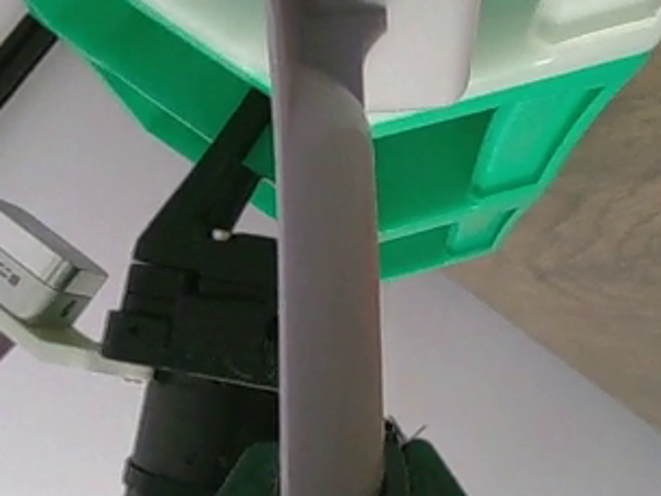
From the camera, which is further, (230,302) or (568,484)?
(568,484)

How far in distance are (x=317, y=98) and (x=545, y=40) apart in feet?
0.243

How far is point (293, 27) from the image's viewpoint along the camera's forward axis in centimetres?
9.1

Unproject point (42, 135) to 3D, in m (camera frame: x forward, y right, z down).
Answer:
(0.777, -0.268, -0.105)

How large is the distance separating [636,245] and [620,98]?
12.7cm

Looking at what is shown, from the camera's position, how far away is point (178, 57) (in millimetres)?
294

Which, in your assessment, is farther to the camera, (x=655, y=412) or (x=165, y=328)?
(x=655, y=412)

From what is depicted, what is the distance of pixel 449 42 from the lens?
0.102m

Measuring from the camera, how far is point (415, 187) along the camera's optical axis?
26.5cm

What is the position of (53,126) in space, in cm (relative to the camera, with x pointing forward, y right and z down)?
(77.9, -25.8, -11.4)

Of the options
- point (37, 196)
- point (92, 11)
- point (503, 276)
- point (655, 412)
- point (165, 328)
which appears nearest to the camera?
point (165, 328)

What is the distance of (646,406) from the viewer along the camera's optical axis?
68.8 cm

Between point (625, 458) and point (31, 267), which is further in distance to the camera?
point (625, 458)

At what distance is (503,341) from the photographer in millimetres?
804

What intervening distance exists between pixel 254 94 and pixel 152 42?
0.178 ft

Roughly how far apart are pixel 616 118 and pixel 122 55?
0.558 feet

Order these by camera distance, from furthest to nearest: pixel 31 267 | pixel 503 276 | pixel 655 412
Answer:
pixel 655 412 > pixel 503 276 > pixel 31 267

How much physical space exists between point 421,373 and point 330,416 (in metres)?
0.730

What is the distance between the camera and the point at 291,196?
0.084m

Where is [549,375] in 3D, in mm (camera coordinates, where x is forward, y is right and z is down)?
(807, 206, 119)

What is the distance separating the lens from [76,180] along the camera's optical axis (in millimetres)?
779

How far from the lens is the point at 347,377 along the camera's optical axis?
3.09 inches

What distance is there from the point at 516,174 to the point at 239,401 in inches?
4.12
